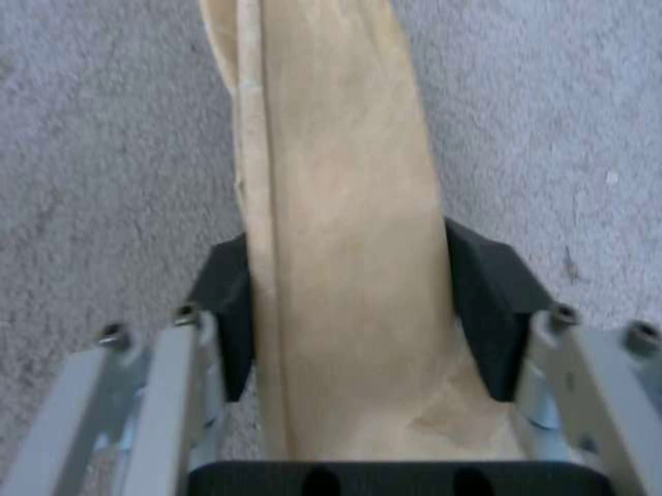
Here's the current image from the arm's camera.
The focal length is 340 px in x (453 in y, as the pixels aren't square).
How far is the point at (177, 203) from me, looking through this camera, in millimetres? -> 144 millimetres
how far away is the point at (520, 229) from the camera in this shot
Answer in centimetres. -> 16.4 centimetres
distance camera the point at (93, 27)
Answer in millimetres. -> 144 millimetres
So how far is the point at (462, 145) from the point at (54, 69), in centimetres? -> 18.3 centimetres
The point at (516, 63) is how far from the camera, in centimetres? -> 16.9 centimetres
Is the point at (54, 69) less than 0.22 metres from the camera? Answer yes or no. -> yes
